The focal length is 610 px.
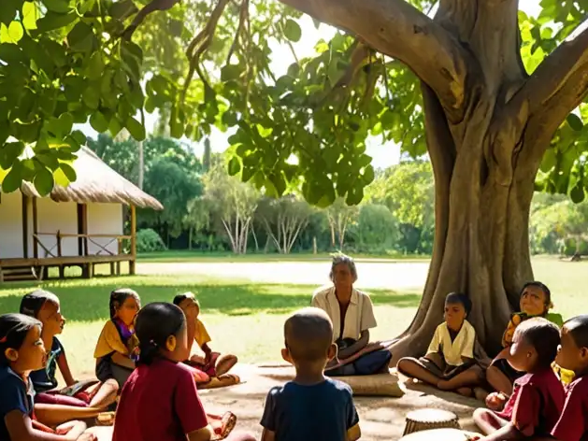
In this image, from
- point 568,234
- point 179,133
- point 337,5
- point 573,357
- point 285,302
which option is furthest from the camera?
point 568,234

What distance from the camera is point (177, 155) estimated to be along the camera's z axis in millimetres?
52131

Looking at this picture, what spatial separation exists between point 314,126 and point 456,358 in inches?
146

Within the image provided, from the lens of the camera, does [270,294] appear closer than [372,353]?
No

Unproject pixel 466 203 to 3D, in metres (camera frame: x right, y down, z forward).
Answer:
(1.85, -0.18, 6.44)

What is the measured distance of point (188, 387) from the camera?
3.14m

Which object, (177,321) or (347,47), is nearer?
(177,321)

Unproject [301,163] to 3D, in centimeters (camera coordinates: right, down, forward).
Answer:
(11, -76, 814)

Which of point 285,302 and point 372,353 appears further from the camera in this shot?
point 285,302

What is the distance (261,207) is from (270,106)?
133 ft

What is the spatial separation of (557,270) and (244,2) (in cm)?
2457

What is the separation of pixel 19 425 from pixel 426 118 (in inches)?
214

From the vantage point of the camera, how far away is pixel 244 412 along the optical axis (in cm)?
479

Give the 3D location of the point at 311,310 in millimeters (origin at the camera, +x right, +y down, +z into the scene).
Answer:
(90, 451, 3008)

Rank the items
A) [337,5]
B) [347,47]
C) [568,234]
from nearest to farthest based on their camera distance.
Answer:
[337,5] → [347,47] → [568,234]

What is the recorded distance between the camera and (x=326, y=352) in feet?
9.76

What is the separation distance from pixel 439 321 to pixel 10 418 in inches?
176

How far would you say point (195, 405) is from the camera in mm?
3143

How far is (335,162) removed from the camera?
7.90 m

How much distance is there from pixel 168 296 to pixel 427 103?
31.6 ft

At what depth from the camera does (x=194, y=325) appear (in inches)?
228

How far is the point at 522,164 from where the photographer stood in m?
6.25

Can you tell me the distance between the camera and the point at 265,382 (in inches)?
232
